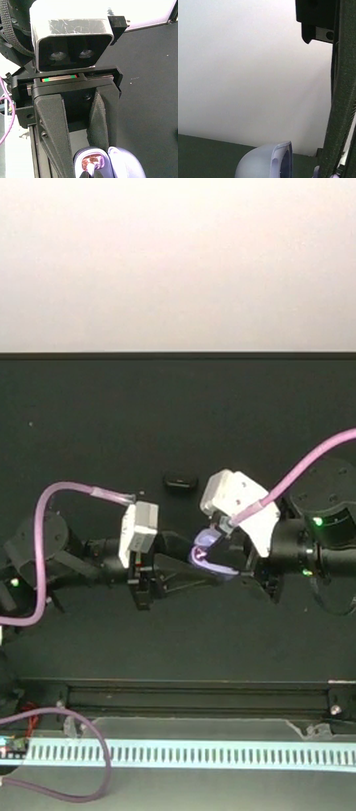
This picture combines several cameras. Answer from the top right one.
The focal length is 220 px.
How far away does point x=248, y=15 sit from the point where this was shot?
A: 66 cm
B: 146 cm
A

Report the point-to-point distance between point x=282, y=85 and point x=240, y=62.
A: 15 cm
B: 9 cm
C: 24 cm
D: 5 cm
A

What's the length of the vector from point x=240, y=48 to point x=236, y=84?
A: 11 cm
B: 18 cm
A

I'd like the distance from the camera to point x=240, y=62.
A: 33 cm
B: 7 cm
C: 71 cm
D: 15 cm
C

